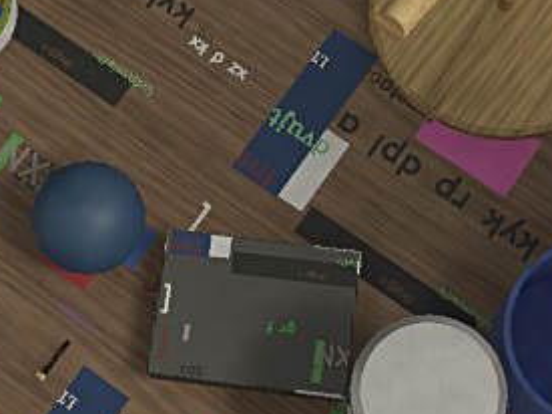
> How far are the box @ (x=255, y=316) and point (x=482, y=296) from each other?
Options: 52.1 centimeters | 5.5 centimeters | 24.7 centimeters | 11.7 centimeters
11.7 centimeters
> How far is the box @ (x=255, y=316) from me, looking through this camera?
Options: 75.5 centimeters | 37.5 centimeters
75.5 centimeters
> Point (x=438, y=350) or point (x=33, y=23), farther from camera?
Options: point (x=438, y=350) | point (x=33, y=23)
point (x=33, y=23)
> How far away does point (x=324, y=366) sit from the point where this was shot?
Options: 42.2 centimeters | 74.8 centimeters
74.8 centimeters
